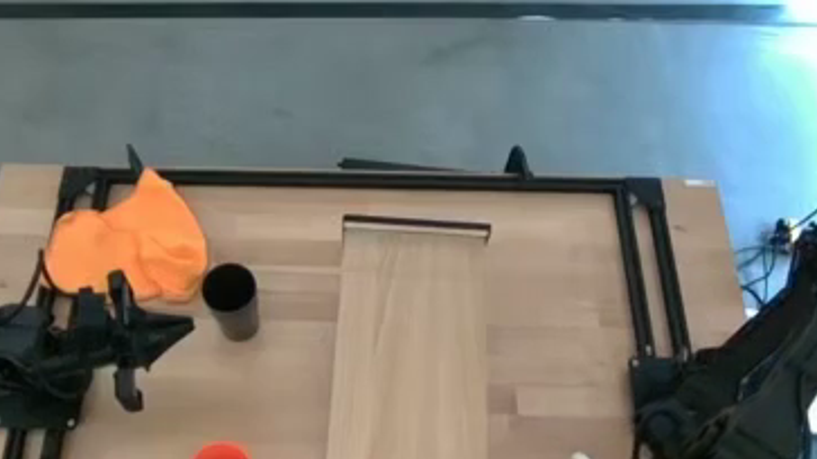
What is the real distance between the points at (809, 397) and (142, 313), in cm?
71.1
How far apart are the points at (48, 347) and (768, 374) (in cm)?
75.1
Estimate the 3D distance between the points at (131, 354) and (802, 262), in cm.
73.1
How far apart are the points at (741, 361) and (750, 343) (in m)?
0.032
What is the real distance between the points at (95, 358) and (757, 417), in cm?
70.5
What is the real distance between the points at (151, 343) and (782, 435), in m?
0.666
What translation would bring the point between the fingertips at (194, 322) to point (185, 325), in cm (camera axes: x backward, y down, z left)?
0.9, 0.2, 0.9
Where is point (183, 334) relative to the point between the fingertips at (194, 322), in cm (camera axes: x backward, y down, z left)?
0.7, 1.4, 1.3
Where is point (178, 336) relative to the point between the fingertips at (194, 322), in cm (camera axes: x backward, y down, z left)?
0.8, 1.6, 1.8
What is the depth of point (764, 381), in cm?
66.0
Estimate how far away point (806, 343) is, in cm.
64.3
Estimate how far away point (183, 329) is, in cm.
88.5
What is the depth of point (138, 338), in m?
0.858
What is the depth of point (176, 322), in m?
0.894
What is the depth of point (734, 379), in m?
0.876
